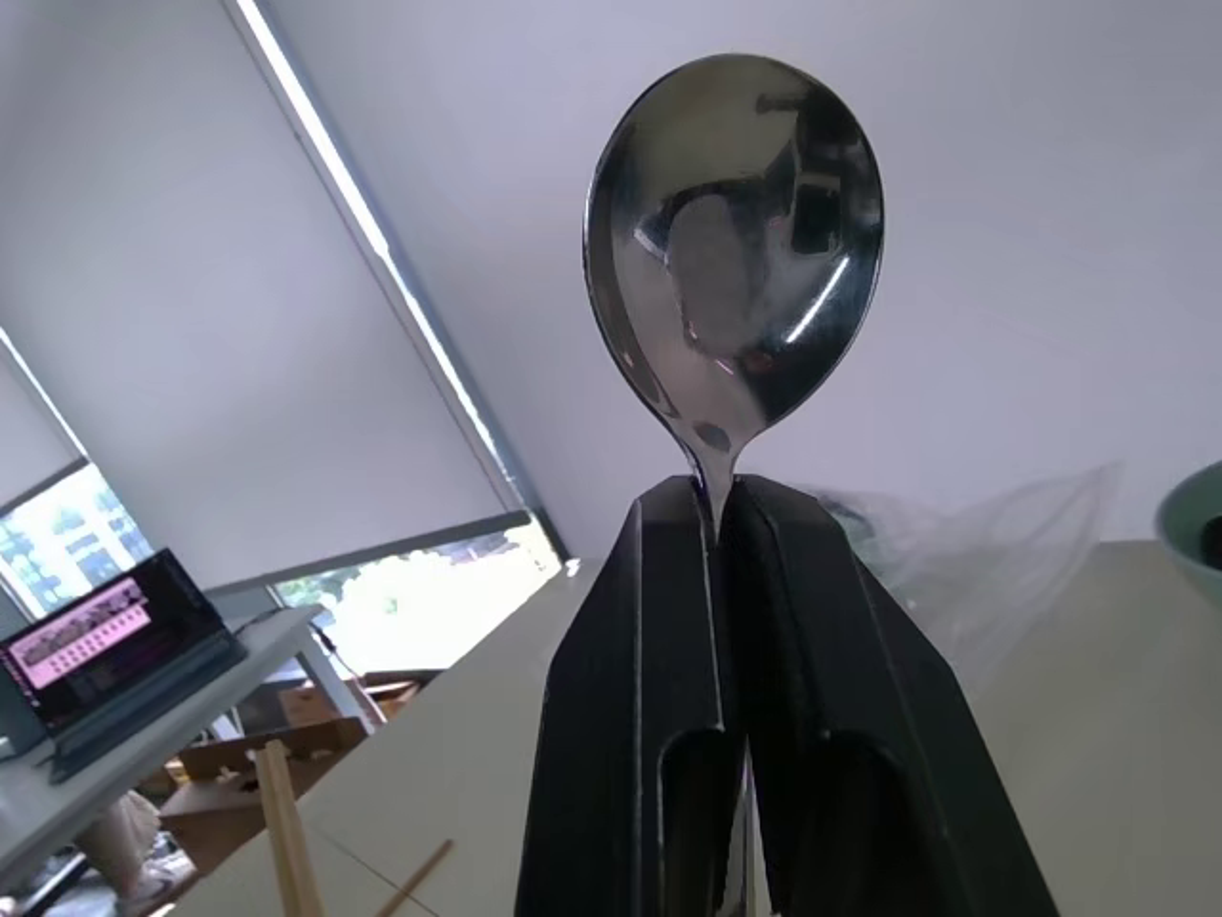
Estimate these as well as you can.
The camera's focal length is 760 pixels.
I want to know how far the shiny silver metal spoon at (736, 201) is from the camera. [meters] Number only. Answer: 0.105
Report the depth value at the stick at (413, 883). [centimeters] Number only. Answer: 51.1
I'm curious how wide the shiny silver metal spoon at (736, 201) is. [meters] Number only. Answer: 0.042
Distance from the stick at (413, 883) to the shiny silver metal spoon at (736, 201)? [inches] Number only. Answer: 21.3
